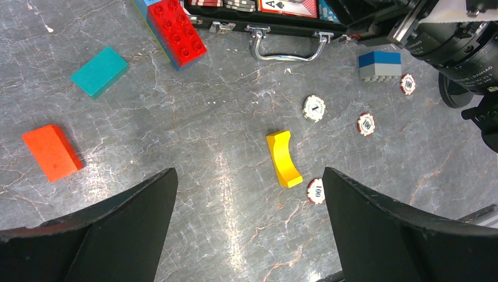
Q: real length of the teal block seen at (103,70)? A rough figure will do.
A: Approx. 0.05 m.
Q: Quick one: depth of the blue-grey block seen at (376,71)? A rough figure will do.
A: Approx. 0.41 m.
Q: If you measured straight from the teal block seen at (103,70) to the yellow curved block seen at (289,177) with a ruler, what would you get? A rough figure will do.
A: Approx. 0.26 m.
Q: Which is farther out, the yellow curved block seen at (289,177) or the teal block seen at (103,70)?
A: The yellow curved block.
